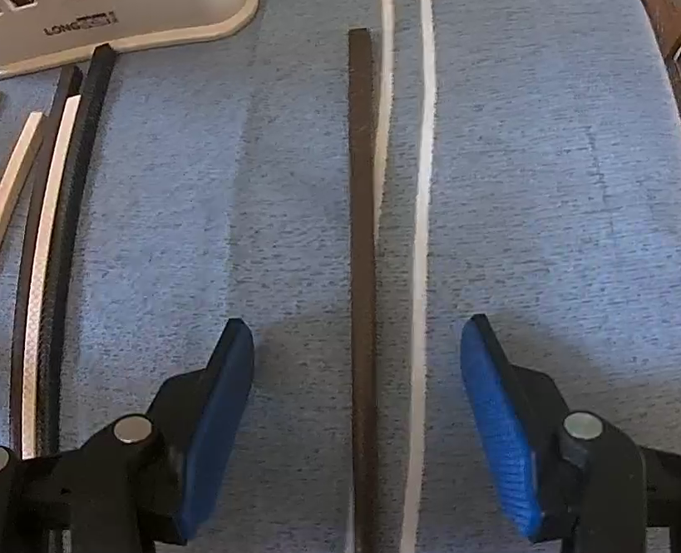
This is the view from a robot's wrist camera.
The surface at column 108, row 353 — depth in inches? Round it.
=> 5 inches
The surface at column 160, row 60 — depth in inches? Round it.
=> 6 inches
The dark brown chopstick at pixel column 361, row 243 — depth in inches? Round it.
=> 5 inches
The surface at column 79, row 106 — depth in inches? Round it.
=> 6 inches
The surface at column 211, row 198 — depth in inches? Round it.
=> 6 inches
